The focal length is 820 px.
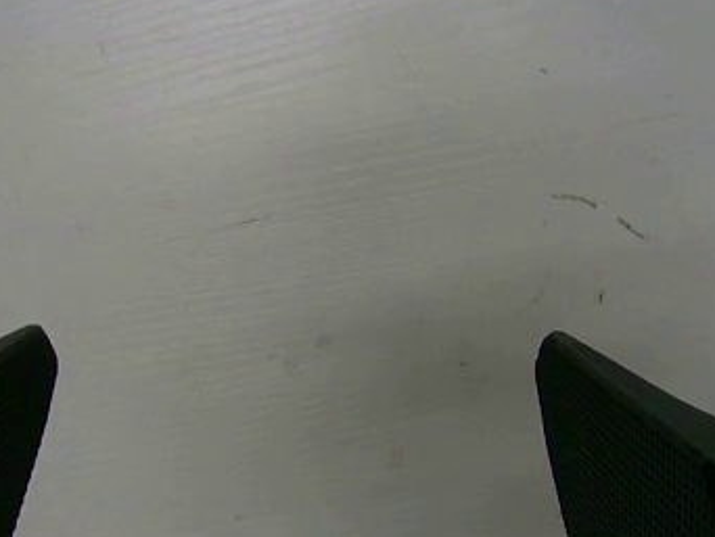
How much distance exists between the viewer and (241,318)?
29.8cm

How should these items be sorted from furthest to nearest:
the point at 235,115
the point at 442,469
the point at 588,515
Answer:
the point at 442,469, the point at 235,115, the point at 588,515

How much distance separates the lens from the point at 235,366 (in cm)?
30.3

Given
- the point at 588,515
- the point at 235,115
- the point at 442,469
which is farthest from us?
the point at 442,469

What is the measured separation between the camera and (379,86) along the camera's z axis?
0.274m

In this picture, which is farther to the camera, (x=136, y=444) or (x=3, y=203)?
(x=136, y=444)

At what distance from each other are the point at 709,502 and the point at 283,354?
231 mm

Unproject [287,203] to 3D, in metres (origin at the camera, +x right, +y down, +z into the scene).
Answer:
(-0.025, -0.023, 0.286)

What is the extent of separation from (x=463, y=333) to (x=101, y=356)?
0.135 meters

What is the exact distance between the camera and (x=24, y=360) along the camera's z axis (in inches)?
5.42

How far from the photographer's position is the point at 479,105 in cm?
27.4

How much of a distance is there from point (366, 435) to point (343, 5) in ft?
0.508

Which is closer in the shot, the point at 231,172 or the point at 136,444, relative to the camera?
the point at 231,172

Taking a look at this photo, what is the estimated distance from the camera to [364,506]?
31.6 centimetres

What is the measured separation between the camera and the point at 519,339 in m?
0.296

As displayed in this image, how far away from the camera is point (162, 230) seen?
0.291 m

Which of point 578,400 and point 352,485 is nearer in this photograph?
point 578,400

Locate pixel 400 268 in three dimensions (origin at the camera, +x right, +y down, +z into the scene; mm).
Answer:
(15, 0, 290)

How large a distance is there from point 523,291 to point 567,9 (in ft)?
0.314

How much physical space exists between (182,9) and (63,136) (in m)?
0.062

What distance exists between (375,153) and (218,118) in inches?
2.17

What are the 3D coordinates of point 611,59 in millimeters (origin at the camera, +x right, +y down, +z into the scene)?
(83, -68, 269)

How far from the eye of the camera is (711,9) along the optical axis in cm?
26.3
